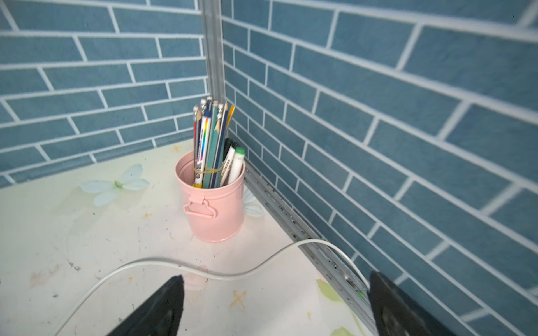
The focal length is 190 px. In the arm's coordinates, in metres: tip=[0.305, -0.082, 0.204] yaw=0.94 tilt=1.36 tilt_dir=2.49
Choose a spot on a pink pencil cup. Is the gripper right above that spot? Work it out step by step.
Pink pencil cup: pixel (214, 209)
Where the gripper would land: below the image
Gap right in the image ≈ -0.072 m
Gap up in the image ≈ 0.132 m
Image right, in the arm's axes = (cos(yaw), sin(yaw)) = (cos(0.94), sin(0.94)) = (0.590, 0.808)
Image up, in the arm's axes = (-sin(yaw), cos(yaw)) = (-0.808, 0.590)
Move = gap right * image right + gap up * image up = -0.072 * (0.590, 0.808) + 0.132 * (-0.808, 0.590) = (-0.149, 0.020) m
Target = tip + move = (0.305, -0.082) + (-0.149, 0.020) = (0.156, -0.062) m
Distance to move = sqrt((-0.149)^2 + 0.020^2) = 0.150 m
Lined up (within 0.02 m)? 0.150 >= 0.02, so no
